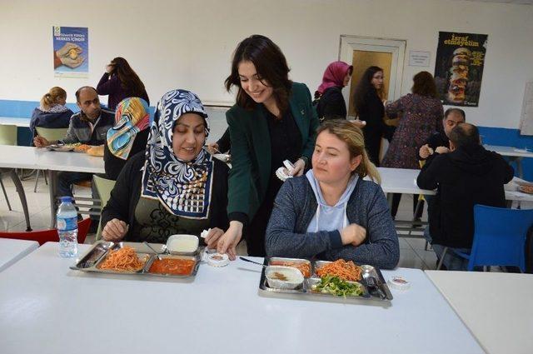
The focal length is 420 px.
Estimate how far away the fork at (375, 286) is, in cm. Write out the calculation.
Edges: (370, 276), (381, 299)
Actual span across the view ≈ 8.9 cm
Apparent span = sqrt((381 - 370)^2 + (299 - 276)^2) = 25 px
Distance from the camera = focal length * actual span / apparent span = 420 * 8.9 / 25 = 149.5 cm
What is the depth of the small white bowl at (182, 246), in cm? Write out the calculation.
Edges: (165, 244), (199, 245)
Actual span across the view ≈ 13.7 cm
Apparent span = sqrt((199 - 165)^2 + (245 - 244)^2) = 34 px
Distance from the camera = focal length * actual span / apparent span = 420 * 13.7 / 34 = 169.2 cm
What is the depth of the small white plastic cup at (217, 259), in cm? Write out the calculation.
Edges: (206, 260), (230, 260)
Actual span across the view ≈ 8.9 cm
Apparent span = 230 - 206 = 24 px
Distance from the camera = focal length * actual span / apparent span = 420 * 8.9 / 24 = 155.8 cm
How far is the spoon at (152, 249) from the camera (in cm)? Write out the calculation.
Edges: (144, 241), (158, 256)
Actual span across the view ≈ 8.2 cm
Apparent span = sqrt((158 - 144)^2 + (256 - 241)^2) = 21 px
Distance from the camera = focal length * actual span / apparent span = 420 * 8.2 / 21 = 164.0 cm
